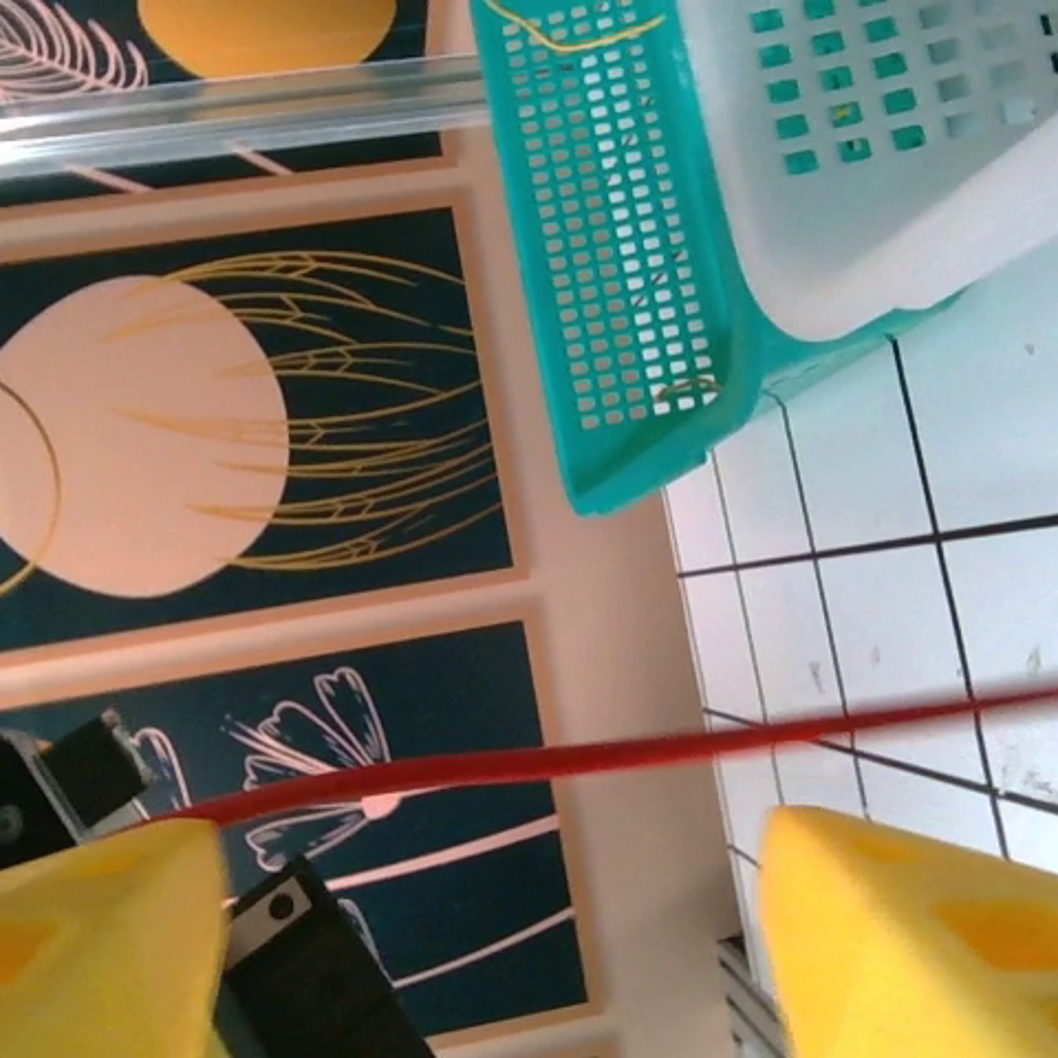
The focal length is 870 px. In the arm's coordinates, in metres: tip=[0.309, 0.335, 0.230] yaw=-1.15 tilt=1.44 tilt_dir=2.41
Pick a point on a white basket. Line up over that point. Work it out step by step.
White basket: at (900, 144)
Going straight down, the gripper lands: right of the image
Offset right in the image ≈ -0.175 m
Offset up in the image ≈ -0.019 m
Image right, in the arm's axes = (cos(yaw), sin(yaw)) = (cos(-1.15), sin(-1.15)) = (0.408, -0.913)
Image up, in the arm's axes = (-sin(yaw), cos(yaw)) = (0.913, 0.408)
Move = offset right × image right + offset up × image up = -0.175 × (0.408, -0.913) + (-0.019) × (0.913, 0.408) = (-0.089, 0.152) m
Goal = tip + move = (0.309, 0.335) + (-0.089, 0.152) = (0.220, 0.487) m
Distance to move = √((-0.089)² + 0.152²) = 0.176 m
Lined up before the move (within 0.02 m)? 0.176 ≥ 0.02, so no
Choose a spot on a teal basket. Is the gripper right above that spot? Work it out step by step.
Teal basket: at (660, 351)
Going straight down, the gripper lands: right of the image
Offset right in the image ≈ -0.342 m
Offset up in the image ≈ -0.221 m
Image right, in the arm's axes = (cos(yaw), sin(yaw)) = (cos(-1.15), sin(-1.15)) = (0.408, -0.913)
Image up, in the arm's axes = (-sin(yaw), cos(yaw)) = (0.913, 0.408)
Move = offset right × image right + offset up × image up = -0.342 × (0.408, -0.913) + (-0.221) × (0.913, 0.408) = (-0.341, 0.222) m
Goal = tip + move = (0.309, 0.335) + (-0.341, 0.222) = (-0.032, 0.557) m
Distance to move = √((-0.341)² + 0.222²) = 0.407 m
Lined up (within 0.02 m)? 0.407 ≥ 0.02, so no
